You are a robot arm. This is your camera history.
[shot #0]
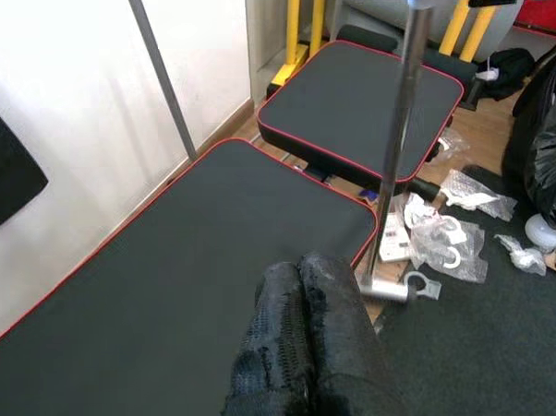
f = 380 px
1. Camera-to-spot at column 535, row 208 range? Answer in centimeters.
102.9 centimeters
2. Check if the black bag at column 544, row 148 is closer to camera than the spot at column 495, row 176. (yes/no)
yes
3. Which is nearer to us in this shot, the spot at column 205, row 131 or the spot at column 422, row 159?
the spot at column 422, row 159
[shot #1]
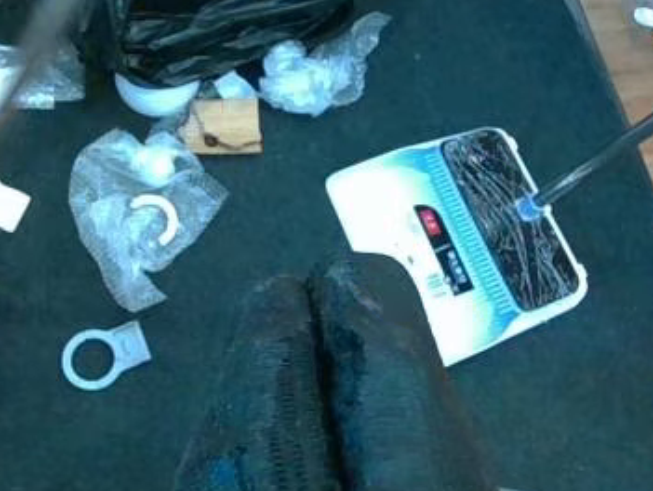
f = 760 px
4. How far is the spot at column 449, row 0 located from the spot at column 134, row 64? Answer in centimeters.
48.2 centimeters
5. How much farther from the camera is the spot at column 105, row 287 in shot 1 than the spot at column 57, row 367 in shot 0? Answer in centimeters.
39.4 centimeters
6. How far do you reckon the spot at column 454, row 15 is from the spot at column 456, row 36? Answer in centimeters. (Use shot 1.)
3.3 centimeters
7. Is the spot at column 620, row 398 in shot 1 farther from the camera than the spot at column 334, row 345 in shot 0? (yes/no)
yes
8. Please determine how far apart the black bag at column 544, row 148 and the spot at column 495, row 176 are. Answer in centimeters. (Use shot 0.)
21.2 centimeters
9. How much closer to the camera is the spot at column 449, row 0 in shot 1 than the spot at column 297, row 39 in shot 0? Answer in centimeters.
33.9 centimeters
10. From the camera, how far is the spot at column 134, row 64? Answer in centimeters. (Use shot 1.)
76.1 centimeters
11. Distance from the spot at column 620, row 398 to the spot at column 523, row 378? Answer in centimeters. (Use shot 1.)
12.5 centimeters
